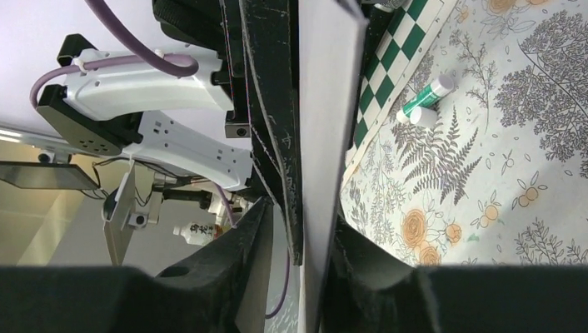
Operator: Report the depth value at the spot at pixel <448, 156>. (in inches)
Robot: About 13.6 in from the camera.
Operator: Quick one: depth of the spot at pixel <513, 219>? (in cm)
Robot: Roughly 26.6 cm from the viewpoint.
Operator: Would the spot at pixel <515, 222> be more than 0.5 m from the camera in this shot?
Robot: no
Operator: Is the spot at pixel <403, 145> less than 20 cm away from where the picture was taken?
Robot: no
